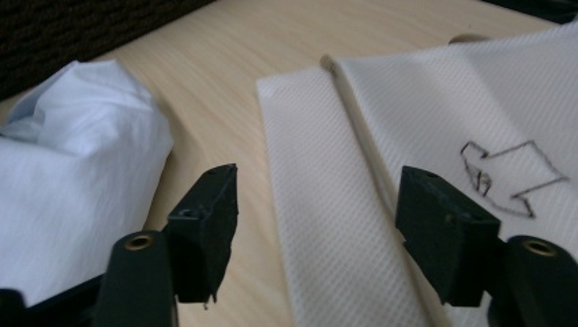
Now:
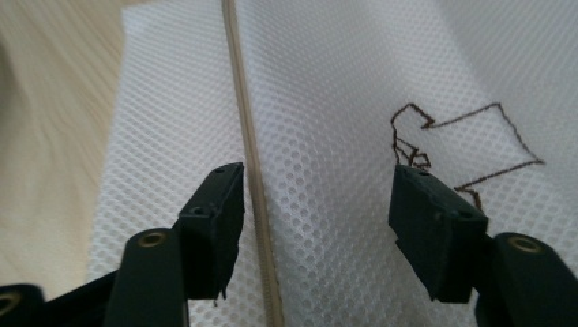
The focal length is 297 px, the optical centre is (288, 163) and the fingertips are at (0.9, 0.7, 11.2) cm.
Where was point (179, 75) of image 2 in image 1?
[307, 124]
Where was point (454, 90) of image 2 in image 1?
[499, 132]
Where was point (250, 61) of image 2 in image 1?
[361, 115]
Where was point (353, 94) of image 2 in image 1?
[431, 136]
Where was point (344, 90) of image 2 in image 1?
[425, 133]
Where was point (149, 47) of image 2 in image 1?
[280, 104]
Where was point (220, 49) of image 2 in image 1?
[334, 105]
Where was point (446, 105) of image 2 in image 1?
[495, 142]
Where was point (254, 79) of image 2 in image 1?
[366, 127]
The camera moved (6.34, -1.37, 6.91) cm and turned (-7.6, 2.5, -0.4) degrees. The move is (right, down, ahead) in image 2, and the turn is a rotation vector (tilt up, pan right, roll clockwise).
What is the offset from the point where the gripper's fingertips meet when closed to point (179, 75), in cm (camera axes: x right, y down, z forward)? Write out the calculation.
In image 1: (307, 124)
Lens distortion: small
With the camera's turn undone = (307, 124) rotated by (7.6, -2.5, 0.4) degrees = (295, 83)
Parallax in x = 295 − 179 = 116 px
Pixels from centre = 295 − 288 = 7 px
Depth = (focal length × move right − pixels from centre × move ahead) ÷ parallax = (297 × 6.34 − 7 × 6.91) ÷ 116 = (1882.98 − 48.37) ÷ 116 = 1834.61 ÷ 116 = 15.8 cm
Right of the camera = (x − centre x) × depth ÷ focal length = (179 − 288) × 15.8 ÷ 297 = -5.8 cm
Down from the camera = (y − centre y) × depth ÷ focal length = (75 − 163) × 15.8 ÷ 297 = -4.7 cm
Offset = (right, down, depth) − fingertips = (-5.8, -4.7, 15.8) − (0.9, 0.7, 11.2) = (-6.7, -5.4, 4.6) cm
Between the fingers? no
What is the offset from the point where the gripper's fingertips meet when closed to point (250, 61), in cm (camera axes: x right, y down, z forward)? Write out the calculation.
In image 1: (361, 115)
Lens distortion: small
With the camera's turn undone = (361, 115) rotated by (7.6, -2.5, 0.4) degrees = (350, 75)
Parallax in x = 350 − 250 = 100 px
Pixels from centre = 350 − 288 = 62 px
Depth = (focal length × move right − pixels from centre × move ahead) ÷ parallax = (297 × 6.34 − 62 × 6.91) ÷ 100 = (1882.98 − 428.42) ÷ 100 = 1454.56 ÷ 100 = 14.5 cm
Right of the camera = (x − centre x) × depth ÷ focal length = (250 − 288) × 14.5 ÷ 297 = -1.9 cm
Down from the camera = (y − centre y) × depth ÷ focal length = (61 − 163) × 14.5 ÷ 297 = -5.0 cm
Offset = (right, down, depth) − fingertips = (-1.9, -5.0, 14.5) − (0.9, 0.7, 11.2) = (-2.8, -5.7, 3.3) cm
Between the fingers? no
